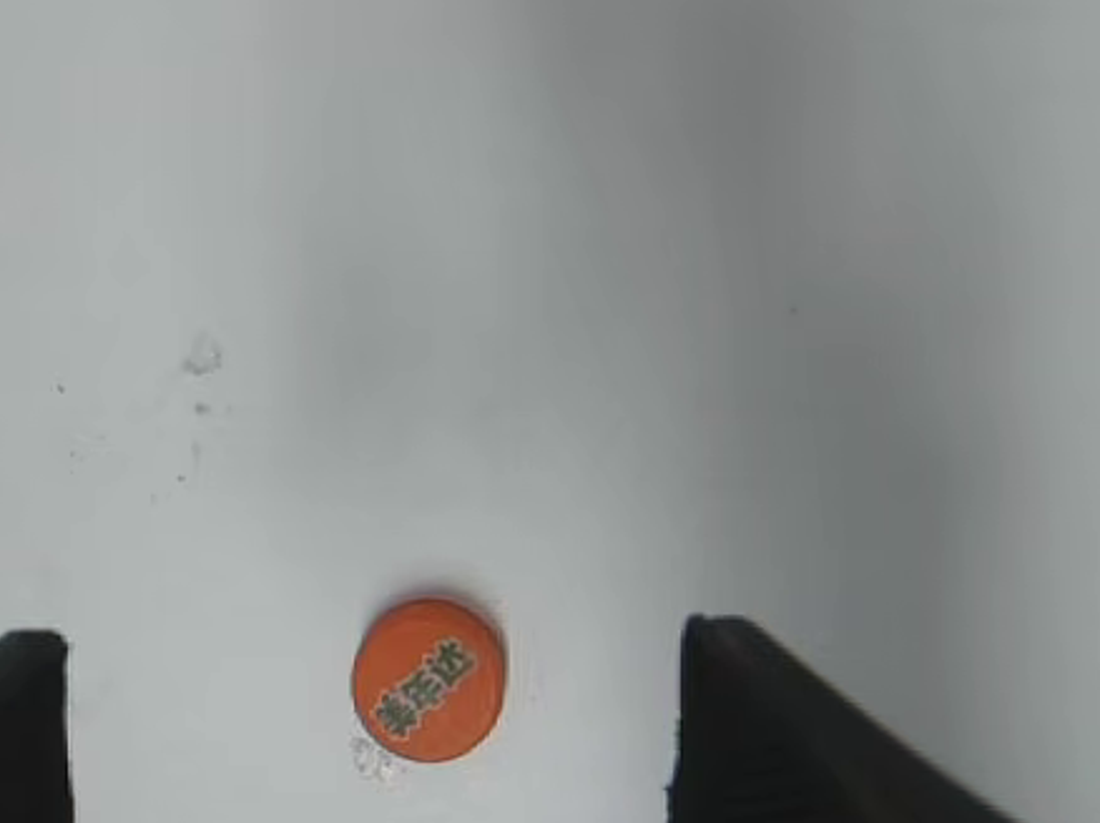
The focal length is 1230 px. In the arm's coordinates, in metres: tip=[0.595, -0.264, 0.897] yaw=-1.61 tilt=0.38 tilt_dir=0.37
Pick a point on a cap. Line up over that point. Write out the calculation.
Cap: at (425, 678)
Where the gripper would land: (457, 548)
Gap right in the image ≈ -0.005 m
Gap up in the image ≈ -0.023 m
Image right, in the arm's axes = (cos(yaw), sin(yaw)) = (cos(-1.61), sin(-1.61)) = (-0.039, -0.999)
Image up, in the arm's axes = (-sin(yaw), cos(yaw)) = (0.999, -0.039)
Move = gap right · image right + gap up · image up = -0.005 · (-0.039, -0.999) + (-0.023) · (0.999, -0.039) = (-0.023, 0.006) m
New position = tip + move = (0.595, -0.264) + (-0.023, 0.006) = (0.572, -0.258) m
Length of the move = √((-0.023)² + 0.006²) = 0.024 m
Lined up before moving (within 0.02 m)? 0.024 ≥ 0.02, so no
